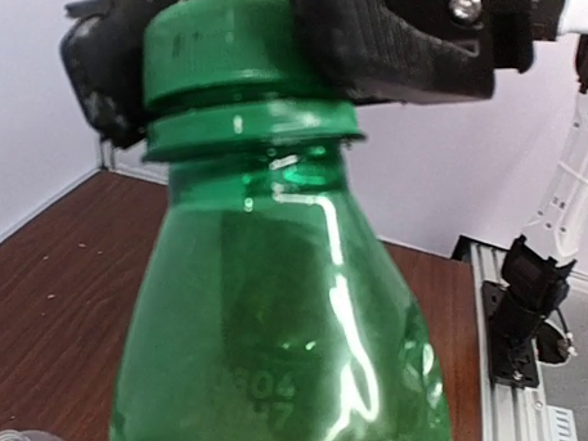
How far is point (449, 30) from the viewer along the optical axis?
0.084m

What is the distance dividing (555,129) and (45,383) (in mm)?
776

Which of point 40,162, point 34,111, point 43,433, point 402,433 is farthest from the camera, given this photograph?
point 40,162

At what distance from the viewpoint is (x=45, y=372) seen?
39.3 cm

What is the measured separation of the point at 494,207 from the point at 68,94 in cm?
77.3

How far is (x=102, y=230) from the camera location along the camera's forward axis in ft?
2.041

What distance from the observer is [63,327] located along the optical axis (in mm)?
451

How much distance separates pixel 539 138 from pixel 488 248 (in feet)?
0.720

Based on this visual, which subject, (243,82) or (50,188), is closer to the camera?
(243,82)

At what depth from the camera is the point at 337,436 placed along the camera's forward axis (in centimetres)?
4.5

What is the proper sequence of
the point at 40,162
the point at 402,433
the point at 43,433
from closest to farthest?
the point at 402,433 → the point at 43,433 → the point at 40,162

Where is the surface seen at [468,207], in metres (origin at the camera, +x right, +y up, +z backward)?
(0.298, 0.024, -0.699)

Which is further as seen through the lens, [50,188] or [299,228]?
[50,188]

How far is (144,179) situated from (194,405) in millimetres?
781

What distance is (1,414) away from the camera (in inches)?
13.23

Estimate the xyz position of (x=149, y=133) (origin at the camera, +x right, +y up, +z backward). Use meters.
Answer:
(-0.023, 0.014, -0.065)

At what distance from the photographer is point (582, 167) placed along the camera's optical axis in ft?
1.244

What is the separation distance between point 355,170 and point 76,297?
0.477m

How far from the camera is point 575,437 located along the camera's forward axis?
0.387m

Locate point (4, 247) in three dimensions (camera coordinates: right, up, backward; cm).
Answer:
(-43.7, -3.5, -55.2)

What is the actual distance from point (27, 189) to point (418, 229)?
0.680m

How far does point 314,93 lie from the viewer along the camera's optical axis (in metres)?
0.060
